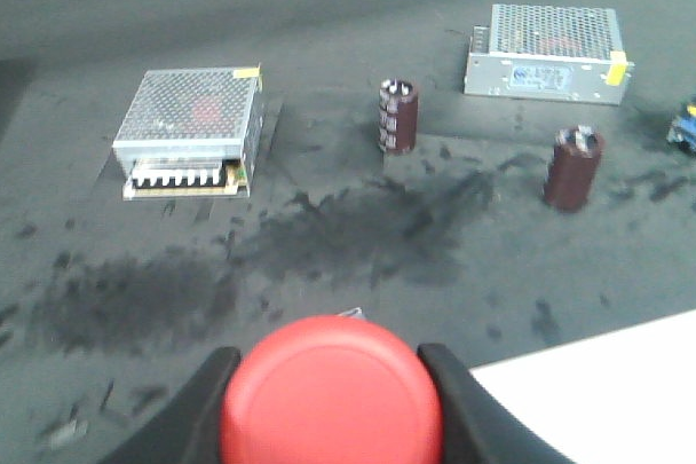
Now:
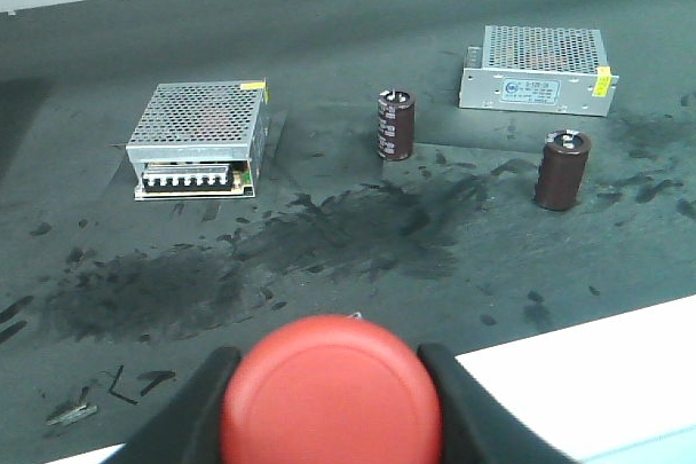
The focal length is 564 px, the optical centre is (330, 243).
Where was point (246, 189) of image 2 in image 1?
[240, 188]
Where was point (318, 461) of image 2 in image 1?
moved
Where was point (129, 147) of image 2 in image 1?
[117, 143]
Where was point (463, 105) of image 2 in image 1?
[468, 92]
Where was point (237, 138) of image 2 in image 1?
[230, 133]
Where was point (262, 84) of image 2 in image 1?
[256, 70]
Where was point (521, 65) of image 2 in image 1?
[531, 50]
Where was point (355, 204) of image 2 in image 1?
[355, 203]
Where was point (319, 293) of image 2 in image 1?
[318, 303]
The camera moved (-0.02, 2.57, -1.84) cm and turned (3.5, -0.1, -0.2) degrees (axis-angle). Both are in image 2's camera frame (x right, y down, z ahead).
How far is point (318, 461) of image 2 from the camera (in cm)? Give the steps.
In image 1: it moved, so can't triangulate
Depth ≈ 9.1 cm
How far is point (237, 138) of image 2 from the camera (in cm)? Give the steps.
In image 1: (230, 133)
Lens distortion: small
With the camera's turn undone = (230, 133) rotated by (-3.5, 0.1, 0.2) degrees = (232, 168)
Disparity in y = 168 − 138 = 30 px
Pixels from centre = 168 − 243 = -75 px
Depth = (focal length × move down − pixels from centre × move ahead) / disparity = (564 × 2.57 − (-75) × (-1.84)) / 30 = (1449.48 − 138) / 30 = 1311.48 / 30 = 43.7 cm
